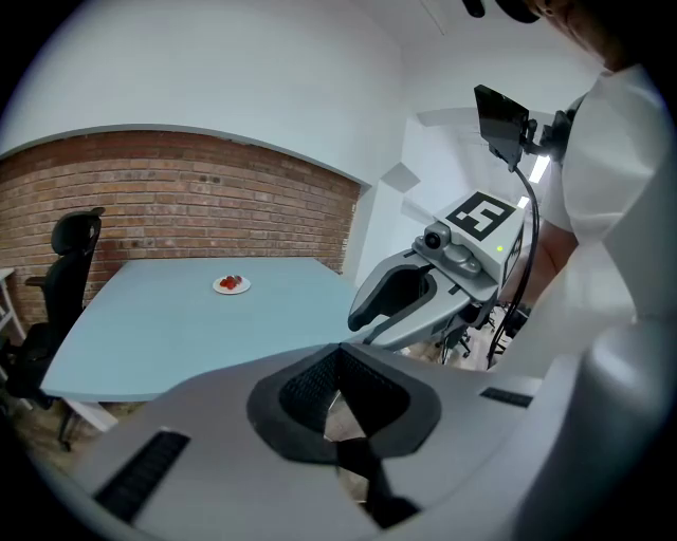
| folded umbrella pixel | not in the image |
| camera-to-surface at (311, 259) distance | 1.167 m |
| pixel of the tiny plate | (237, 290) |
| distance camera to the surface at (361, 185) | 1.272 m |
